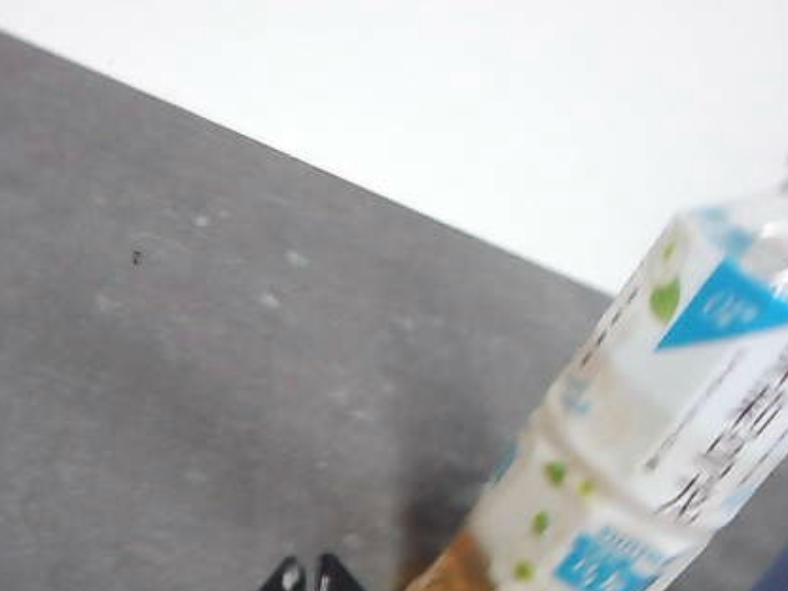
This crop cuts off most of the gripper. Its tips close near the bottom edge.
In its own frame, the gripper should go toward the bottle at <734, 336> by 4 inches to the right and 0 inches up.
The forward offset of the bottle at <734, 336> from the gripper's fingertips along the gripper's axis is 4 inches.
